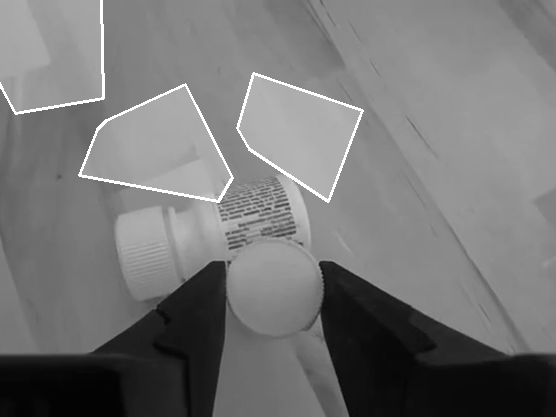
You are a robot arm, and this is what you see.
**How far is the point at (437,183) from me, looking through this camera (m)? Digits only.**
0.189

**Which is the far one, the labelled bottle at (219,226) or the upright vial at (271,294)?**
labelled bottle

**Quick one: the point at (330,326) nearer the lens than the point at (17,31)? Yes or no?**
yes

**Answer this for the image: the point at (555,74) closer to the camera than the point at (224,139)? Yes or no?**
no

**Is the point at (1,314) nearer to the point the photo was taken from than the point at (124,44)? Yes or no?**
yes

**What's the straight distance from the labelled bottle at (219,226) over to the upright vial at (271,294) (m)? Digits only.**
0.044

